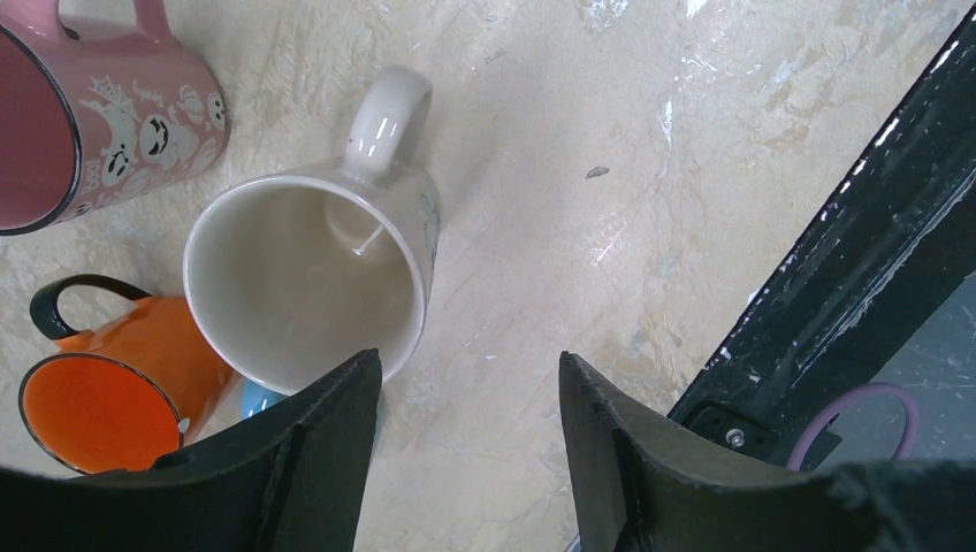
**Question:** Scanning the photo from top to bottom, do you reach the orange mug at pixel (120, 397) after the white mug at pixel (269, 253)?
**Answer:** yes

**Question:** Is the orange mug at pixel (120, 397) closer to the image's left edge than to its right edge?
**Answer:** yes

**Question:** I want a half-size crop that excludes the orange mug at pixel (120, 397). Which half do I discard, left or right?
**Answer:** left

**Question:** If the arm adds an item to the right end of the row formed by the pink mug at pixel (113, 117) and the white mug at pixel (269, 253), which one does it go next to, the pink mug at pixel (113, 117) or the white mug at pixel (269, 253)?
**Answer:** the white mug

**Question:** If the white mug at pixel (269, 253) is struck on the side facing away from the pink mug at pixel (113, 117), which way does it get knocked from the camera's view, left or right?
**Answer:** left

